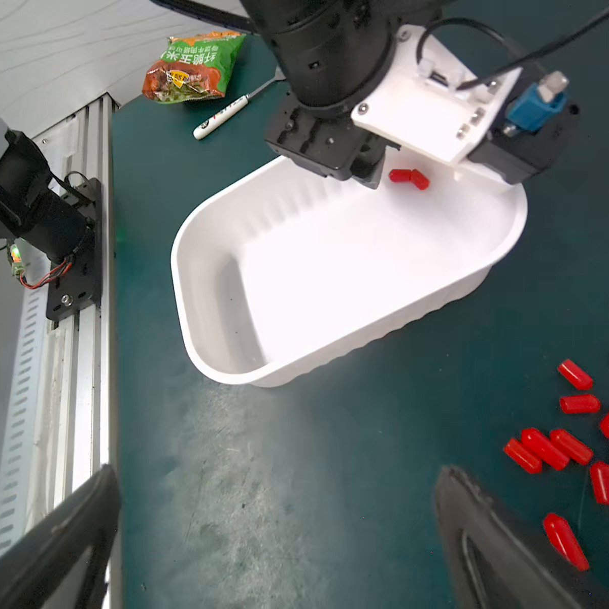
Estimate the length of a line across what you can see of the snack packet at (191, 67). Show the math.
Actual size ≈ 12.5 cm
Endpoints: (147, 73), (234, 62)
Size in pixels = √((234 - 147)² + (73 - 62)²) = 88 px
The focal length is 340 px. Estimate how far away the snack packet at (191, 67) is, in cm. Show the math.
Distance from the camera = focal length · actual size / size in pixels = 340 · 12.5 / 88 = 48.3 cm
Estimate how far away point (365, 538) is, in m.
0.223
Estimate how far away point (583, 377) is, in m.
0.218
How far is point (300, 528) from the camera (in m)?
0.237
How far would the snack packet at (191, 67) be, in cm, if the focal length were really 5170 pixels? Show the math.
Distance from the camera = focal length · actual size / size in pixels = 5170 · 12.5 / 88 = 734.4 cm
